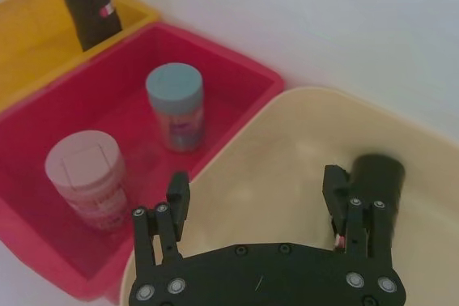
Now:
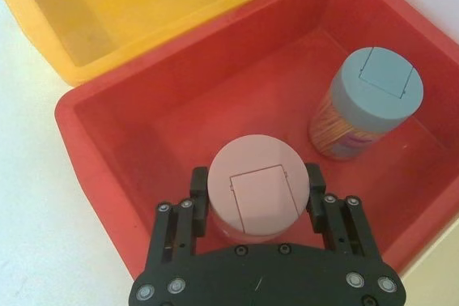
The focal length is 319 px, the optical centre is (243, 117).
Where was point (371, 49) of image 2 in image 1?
[166, 65]
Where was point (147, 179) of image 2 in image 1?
[36, 206]
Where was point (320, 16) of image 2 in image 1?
[159, 63]
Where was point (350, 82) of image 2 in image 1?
[152, 86]
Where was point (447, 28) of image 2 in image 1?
[231, 45]
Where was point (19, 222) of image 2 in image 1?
out of view
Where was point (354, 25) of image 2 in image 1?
[179, 61]
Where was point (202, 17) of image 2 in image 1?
[53, 76]
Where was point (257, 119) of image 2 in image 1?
[122, 142]
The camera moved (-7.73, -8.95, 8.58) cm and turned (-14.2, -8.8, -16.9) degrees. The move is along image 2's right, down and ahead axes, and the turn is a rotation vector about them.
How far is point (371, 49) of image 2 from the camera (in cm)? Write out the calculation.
In image 1: (166, 65)
Lens distortion: small
Without the rotation = (166, 65) rotated by (14.2, 8.8, 16.9) degrees = (243, -33)
Parallax in x = 243 - 371 = -128 px
Pixels from centre = 243 - 243 = 0 px
Depth = (focal length · move right - pixels from centre · move ahead) / parallax = (319 · (-7.73) - 0 · 8.58) / (-128) = (-2465.87 - 0) / (-128) = -2465.87 / (-128) = 19.3 cm
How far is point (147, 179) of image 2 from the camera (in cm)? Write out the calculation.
In image 1: (36, 206)
Lens distortion: small
Without the rotation = (36, 206) rotated by (14.2, 8.8, 16.9) degrees = (98, 71)
Parallax in y = 71 - 179 = -108 px
Pixels from centre = 71 - 117 = -46 px
Depth = (focal length · move down - pixels from centre · move ahead) / parallax = (319 · (-8.95) - (-46) · 8.58) / (-108) = (-2855.05 - (-394.68)) / (-108) = -2460.37 / (-108) = 22.8 cm
